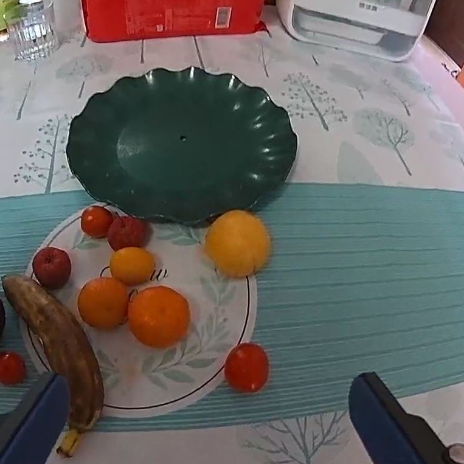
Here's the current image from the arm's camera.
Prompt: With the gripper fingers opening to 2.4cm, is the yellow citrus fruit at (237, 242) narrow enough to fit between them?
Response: No.

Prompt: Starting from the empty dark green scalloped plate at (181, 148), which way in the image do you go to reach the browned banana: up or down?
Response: Down.

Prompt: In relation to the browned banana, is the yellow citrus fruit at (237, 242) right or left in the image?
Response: Right.

